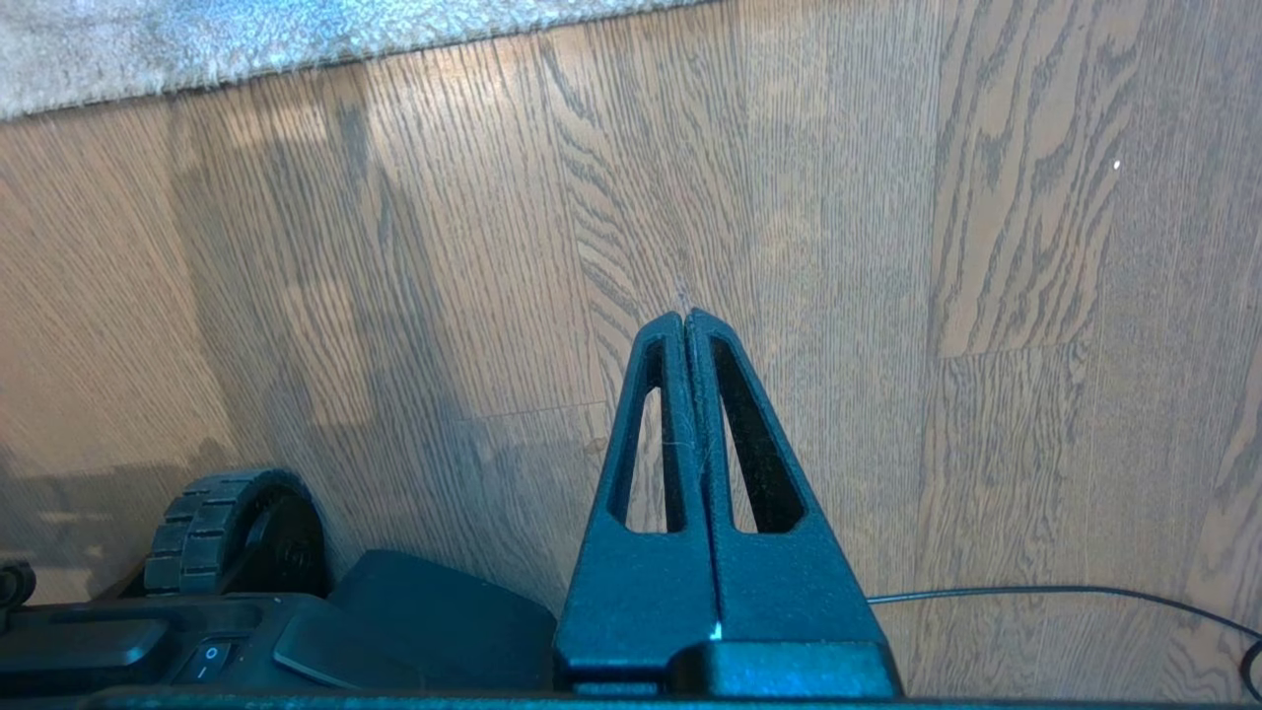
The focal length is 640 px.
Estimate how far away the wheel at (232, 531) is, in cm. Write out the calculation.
Actual size ≈ 12.1 cm
Edge pixels: (154, 532), (321, 530)
Size in pixels = √((321 - 154)² + (532 - 530)²) = 167 px
Distance = focal length × actual size / size in pixels = 640 × 12.1 / 167 = 46.4 cm
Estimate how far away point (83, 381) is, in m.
0.506
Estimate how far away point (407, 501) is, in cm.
55.2
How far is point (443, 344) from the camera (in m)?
0.489
